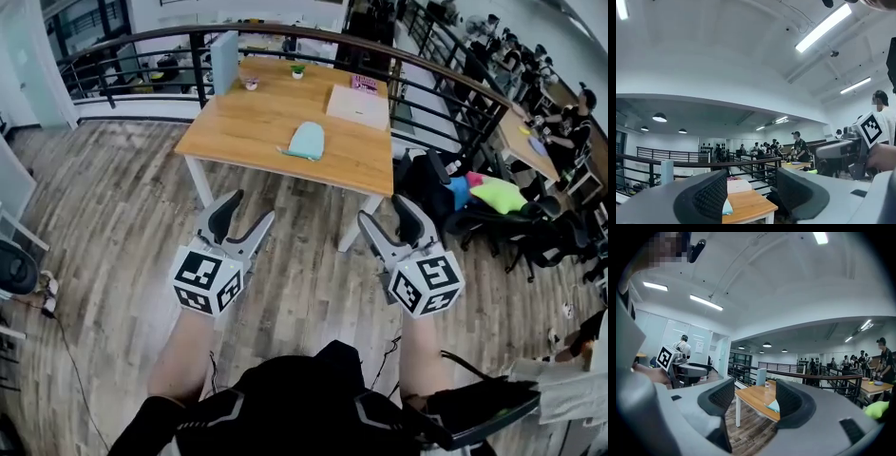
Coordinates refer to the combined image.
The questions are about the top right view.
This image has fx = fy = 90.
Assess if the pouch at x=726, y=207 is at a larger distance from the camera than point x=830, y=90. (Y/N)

N

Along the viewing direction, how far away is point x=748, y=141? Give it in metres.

5.875 metres

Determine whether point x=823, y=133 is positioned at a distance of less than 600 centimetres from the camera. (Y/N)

Y

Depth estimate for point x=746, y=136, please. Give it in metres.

6.209 metres

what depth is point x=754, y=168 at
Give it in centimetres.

314.8 centimetres

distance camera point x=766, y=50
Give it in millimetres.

2360 millimetres

